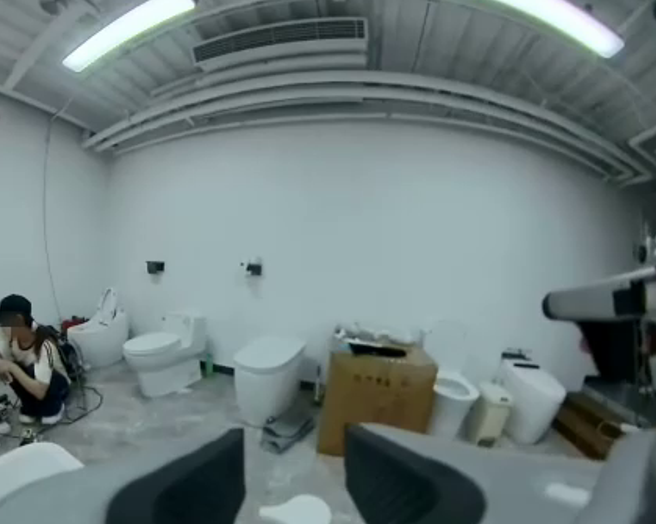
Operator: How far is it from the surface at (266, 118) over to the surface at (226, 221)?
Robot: 105 cm
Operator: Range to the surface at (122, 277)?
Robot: 212 cm
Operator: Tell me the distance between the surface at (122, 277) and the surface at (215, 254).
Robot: 132 cm
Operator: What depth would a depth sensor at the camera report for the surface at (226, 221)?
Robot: 207 cm
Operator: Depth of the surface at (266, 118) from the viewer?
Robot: 208 cm
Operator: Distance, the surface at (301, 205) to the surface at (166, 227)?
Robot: 142 cm
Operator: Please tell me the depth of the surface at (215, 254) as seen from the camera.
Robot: 206 cm
